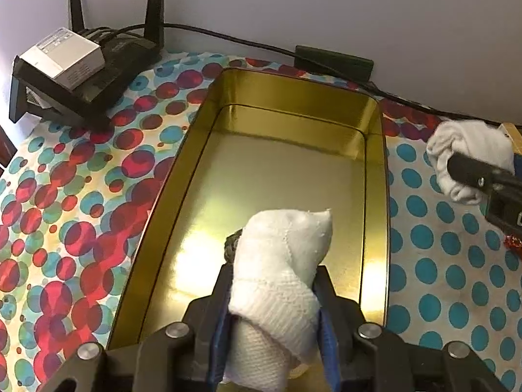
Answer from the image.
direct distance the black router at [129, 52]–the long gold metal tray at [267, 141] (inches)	8
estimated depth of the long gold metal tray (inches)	11
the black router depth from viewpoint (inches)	12
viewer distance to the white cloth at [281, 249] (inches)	4
